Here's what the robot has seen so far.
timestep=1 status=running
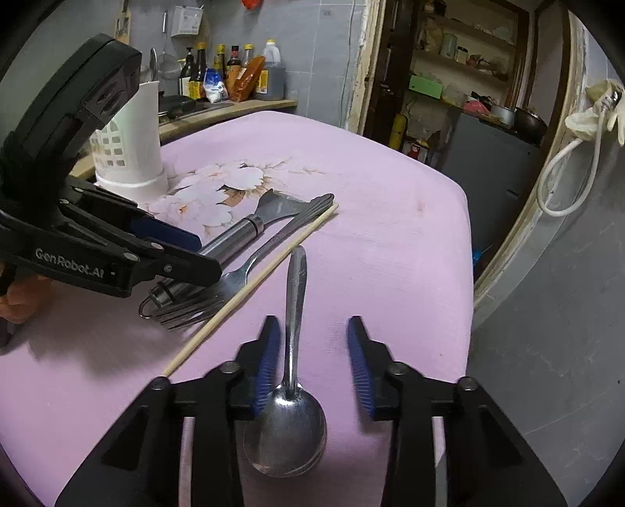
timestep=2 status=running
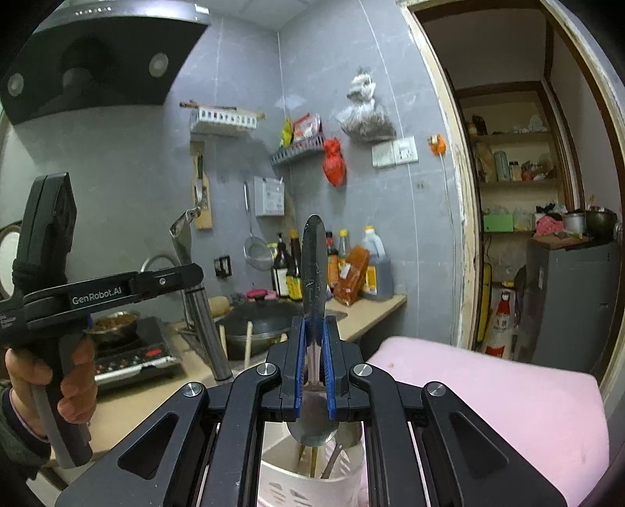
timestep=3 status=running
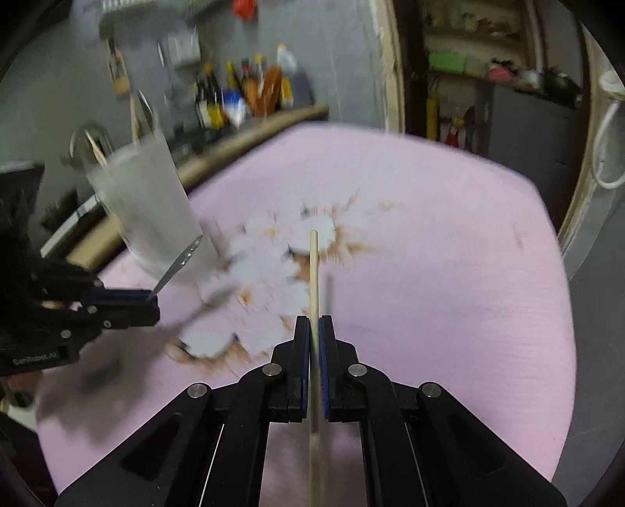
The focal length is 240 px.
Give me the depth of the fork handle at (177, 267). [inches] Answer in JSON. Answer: {"answer_in": 6.2}
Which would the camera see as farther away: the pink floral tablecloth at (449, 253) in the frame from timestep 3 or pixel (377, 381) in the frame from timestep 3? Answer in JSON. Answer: {"answer": "pink floral tablecloth at (449, 253) in the frame from timestep 3"}
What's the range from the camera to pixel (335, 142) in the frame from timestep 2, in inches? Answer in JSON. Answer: {"answer_in": 34.0}
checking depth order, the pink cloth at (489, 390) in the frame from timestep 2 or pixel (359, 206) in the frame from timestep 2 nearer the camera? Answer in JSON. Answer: {"answer": "pink cloth at (489, 390) in the frame from timestep 2"}
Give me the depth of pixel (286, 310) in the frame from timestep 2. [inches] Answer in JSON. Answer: {"answer_in": 26.2}
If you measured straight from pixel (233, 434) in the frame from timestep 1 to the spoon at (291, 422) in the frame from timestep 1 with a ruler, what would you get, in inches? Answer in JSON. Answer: {"answer_in": 1.8}
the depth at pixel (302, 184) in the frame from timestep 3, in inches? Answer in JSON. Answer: {"answer_in": 10.9}
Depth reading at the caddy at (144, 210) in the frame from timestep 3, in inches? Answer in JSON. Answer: {"answer_in": 6.1}
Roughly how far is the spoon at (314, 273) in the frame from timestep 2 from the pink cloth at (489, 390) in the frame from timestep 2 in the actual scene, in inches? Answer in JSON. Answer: {"answer_in": 14.5}
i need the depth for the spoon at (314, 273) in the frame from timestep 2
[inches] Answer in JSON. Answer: {"answer_in": 4.2}
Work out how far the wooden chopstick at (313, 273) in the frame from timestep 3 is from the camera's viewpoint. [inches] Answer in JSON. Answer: {"answer_in": 5.8}
